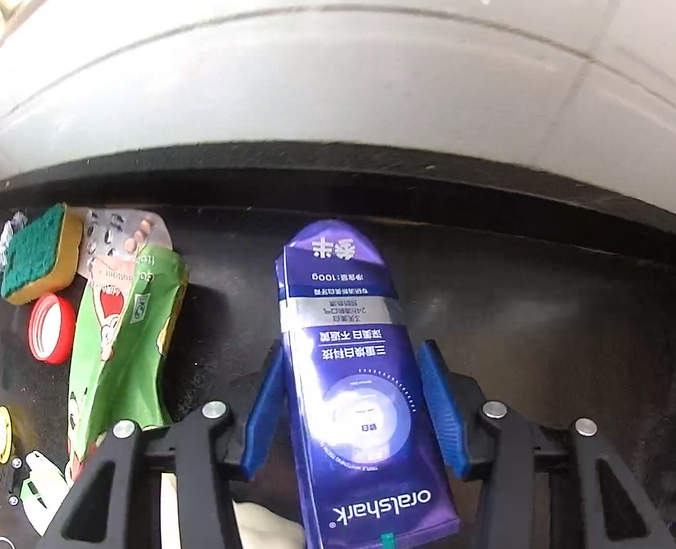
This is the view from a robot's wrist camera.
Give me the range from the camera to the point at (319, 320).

11.0 centimetres

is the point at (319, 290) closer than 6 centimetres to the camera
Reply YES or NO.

NO

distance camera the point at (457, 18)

9.2 centimetres

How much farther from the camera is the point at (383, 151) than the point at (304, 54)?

3.8 centimetres

